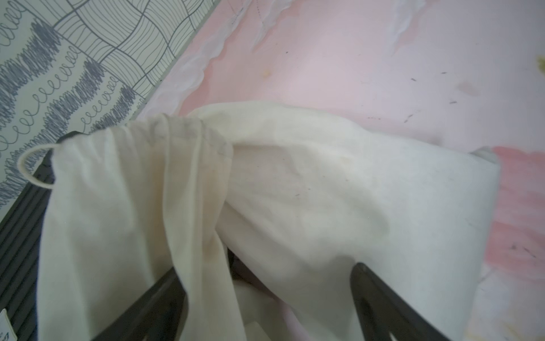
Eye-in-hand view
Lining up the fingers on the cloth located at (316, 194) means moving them 28 millimetres to the right and 24 millimetres up.
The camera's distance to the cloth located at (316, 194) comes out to 111 millimetres.
